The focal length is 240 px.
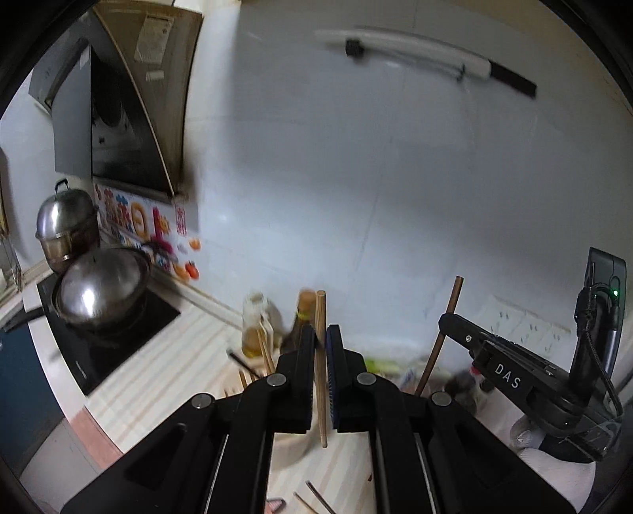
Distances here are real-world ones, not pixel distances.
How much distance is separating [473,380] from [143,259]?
0.864m

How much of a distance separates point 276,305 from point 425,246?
35.5cm

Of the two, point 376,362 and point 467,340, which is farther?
point 376,362

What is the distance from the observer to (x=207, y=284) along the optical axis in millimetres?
631

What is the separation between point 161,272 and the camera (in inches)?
27.62

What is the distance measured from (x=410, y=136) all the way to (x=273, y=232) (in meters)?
0.305

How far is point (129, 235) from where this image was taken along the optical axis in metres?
0.716

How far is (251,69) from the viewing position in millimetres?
319

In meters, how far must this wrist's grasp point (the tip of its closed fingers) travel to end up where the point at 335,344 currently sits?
0.026

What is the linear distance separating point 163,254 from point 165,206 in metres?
0.177

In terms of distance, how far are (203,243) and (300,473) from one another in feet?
1.870

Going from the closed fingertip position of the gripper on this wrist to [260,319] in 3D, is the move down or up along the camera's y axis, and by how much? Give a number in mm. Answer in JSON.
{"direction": "down", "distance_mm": 73}

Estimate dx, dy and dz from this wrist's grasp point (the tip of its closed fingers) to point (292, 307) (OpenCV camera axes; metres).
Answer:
(-0.057, 0.052, 0.410)

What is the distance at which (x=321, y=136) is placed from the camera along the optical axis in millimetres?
347

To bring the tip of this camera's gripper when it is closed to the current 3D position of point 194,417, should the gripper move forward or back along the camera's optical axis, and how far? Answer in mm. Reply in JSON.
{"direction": "back", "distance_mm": 74}

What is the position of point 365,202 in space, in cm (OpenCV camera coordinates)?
(7.5, -10.6, 37.4)

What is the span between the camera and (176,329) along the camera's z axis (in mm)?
578

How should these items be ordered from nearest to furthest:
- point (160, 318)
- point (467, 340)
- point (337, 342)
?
point (337, 342)
point (467, 340)
point (160, 318)

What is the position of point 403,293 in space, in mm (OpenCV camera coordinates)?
(155, 45, 424)

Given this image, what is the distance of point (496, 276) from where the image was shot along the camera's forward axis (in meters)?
0.339

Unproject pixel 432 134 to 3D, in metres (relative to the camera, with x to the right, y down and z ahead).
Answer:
(0.166, -0.195, 0.285)

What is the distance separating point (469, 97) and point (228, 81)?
0.426 metres

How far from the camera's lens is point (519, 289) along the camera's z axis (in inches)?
12.87

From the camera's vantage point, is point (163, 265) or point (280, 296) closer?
point (280, 296)

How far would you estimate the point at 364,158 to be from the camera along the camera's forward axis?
34.1 centimetres

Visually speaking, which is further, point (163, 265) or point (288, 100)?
point (163, 265)

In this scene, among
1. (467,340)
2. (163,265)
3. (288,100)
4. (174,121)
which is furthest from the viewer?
(163,265)
